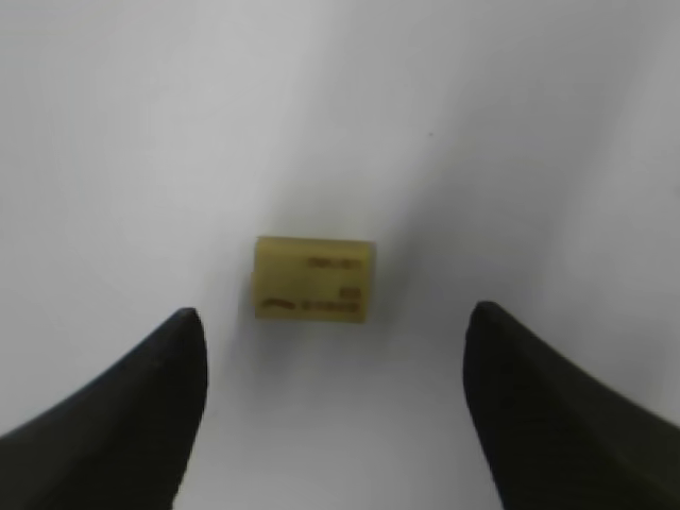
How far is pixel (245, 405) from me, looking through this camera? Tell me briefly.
Pixel (245, 405) is at a depth of 16.2 centimeters.

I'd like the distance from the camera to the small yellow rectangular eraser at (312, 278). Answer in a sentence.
From the look of it, the small yellow rectangular eraser at (312, 278) is 14.1 centimeters from the camera.

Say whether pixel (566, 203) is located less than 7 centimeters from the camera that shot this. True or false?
false

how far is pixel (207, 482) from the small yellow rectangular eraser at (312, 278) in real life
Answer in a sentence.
The distance separating the small yellow rectangular eraser at (312, 278) and pixel (207, 482) is roughly 8.1 centimeters.

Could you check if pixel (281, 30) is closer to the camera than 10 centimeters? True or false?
false

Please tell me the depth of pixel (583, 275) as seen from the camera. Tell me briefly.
Pixel (583, 275) appears at a camera distance of 15.4 centimeters.

